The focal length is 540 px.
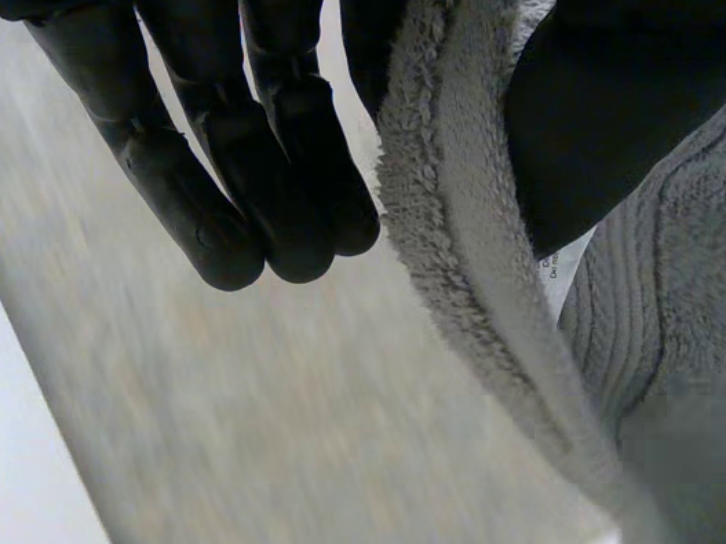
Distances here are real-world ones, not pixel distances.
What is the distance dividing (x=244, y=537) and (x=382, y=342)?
24.4 cm

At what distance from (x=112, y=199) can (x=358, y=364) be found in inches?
12.82

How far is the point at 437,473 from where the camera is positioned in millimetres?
550

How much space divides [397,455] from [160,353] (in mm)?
271

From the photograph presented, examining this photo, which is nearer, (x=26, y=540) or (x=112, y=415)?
(x=26, y=540)

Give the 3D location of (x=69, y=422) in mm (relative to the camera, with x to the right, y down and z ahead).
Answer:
(-306, 157, 554)

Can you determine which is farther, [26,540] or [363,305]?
[363,305]

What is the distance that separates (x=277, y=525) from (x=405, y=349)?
0.22m

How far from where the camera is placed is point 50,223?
590 mm

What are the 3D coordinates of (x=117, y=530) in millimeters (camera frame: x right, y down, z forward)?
(-249, 263, 535)

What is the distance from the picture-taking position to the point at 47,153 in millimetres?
601

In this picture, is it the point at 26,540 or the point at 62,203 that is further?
the point at 62,203

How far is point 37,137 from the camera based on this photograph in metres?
0.60

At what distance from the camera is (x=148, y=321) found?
22.59 inches

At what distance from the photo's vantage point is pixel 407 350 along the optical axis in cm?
57.2

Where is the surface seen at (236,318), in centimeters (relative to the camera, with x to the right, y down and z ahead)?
(-13.5, 5.0, 57.5)

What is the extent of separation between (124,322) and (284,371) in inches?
7.06

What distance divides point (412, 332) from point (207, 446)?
0.804ft

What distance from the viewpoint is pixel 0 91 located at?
1.998 feet

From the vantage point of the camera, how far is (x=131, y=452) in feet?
1.81

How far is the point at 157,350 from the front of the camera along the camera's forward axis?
0.57 m
